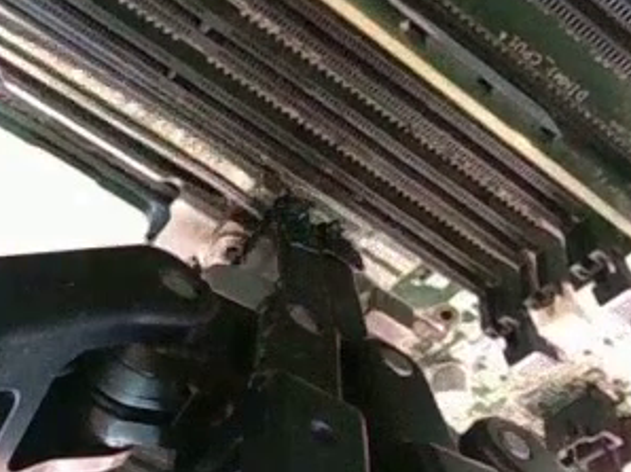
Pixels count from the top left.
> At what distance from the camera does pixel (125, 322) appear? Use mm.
102 mm
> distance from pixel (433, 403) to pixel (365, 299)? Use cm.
5.3 cm
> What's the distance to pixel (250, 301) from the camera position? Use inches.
5.0 in
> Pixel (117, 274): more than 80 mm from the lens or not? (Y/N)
Y
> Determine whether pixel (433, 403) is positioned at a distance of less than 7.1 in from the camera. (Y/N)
Y
